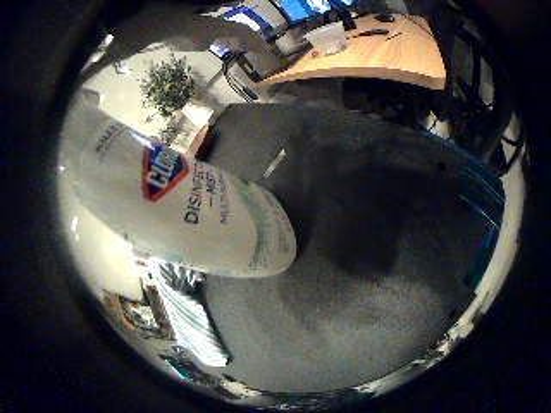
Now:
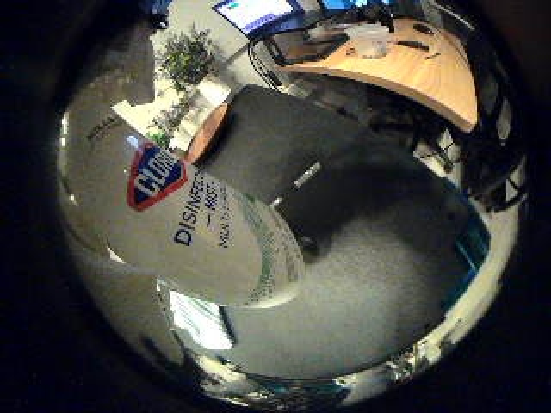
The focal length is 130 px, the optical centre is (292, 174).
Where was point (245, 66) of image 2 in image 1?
[224, 87]
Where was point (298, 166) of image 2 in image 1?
[275, 157]
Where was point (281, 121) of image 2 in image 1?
[258, 125]
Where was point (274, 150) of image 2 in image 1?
[253, 151]
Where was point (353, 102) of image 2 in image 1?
[330, 102]
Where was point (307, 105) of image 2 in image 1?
[280, 106]
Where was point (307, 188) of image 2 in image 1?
[285, 175]
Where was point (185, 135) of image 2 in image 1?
hidden
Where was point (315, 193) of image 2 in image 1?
[294, 177]
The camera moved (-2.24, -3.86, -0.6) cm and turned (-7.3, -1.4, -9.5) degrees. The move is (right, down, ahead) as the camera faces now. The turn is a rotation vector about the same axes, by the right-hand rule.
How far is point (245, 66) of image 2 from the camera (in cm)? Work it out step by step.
In image 1: (224, 87)
Lens distortion: too large to triangulate
Depth: about 50.9 cm
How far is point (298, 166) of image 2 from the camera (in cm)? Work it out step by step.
In image 1: (275, 157)
Lens distortion: small
With the camera's turn undone = (275, 157) rotated by (7.3, 1.4, 9.5) degrees = (282, 138)
Parallax in y = 138 - 166 = -28 px
Pixels from centre = 138 - 174 = -36 px
Depth = (focal length * move down - pixels from centre * move ahead) / parallax = (130 * (-3.86) - (-36) * (-0.6)) / (-28) = (-501.8 - 21.6) / (-28) = -523.4 / (-28) = 18.7 cm
